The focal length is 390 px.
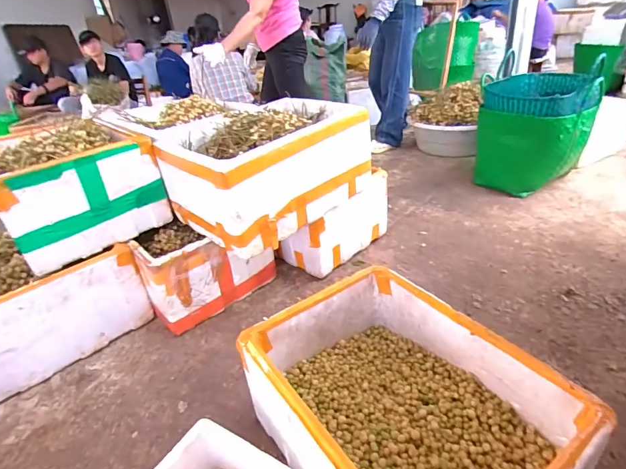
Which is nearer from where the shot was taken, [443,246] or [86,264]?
[86,264]

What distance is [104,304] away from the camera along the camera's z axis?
118.6cm

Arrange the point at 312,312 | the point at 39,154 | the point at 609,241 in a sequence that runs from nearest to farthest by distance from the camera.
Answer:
1. the point at 312,312
2. the point at 39,154
3. the point at 609,241

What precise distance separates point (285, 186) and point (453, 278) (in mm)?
726

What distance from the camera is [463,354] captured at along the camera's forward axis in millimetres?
883

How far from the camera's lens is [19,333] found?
103.2 centimetres

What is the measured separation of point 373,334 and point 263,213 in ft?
1.490

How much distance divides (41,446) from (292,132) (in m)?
1.037

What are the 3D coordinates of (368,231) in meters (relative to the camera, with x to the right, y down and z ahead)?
(0.220, -0.012, 1.540)

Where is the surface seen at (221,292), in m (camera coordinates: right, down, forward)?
(-0.305, 0.194, 1.286)

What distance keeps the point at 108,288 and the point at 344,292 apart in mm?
732

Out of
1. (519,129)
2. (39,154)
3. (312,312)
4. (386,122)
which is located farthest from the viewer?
(386,122)

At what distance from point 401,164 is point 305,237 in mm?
1098

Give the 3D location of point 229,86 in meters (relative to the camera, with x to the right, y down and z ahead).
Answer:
(-0.495, -0.877, 2.283)

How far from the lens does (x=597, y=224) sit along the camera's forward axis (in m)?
1.599

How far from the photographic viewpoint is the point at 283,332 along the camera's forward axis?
90.3cm

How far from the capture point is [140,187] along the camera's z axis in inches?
46.27

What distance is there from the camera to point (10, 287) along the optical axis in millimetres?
1063

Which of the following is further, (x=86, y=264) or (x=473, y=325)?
(x=86, y=264)

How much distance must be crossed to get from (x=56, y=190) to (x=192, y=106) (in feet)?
2.033

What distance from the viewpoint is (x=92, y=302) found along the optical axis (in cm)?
115.9

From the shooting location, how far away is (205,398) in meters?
1.047

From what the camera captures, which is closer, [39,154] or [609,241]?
[39,154]
